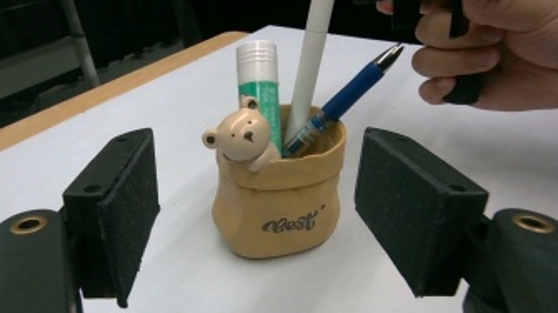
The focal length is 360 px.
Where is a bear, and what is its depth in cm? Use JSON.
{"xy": [242, 134], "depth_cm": 18.1}
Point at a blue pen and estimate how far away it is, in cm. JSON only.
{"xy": [327, 117], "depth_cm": 21.8}
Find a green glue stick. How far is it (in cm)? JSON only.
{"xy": [255, 52], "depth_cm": 22.0}
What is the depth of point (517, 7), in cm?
20.3
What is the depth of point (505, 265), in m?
0.064
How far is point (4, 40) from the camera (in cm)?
179.4
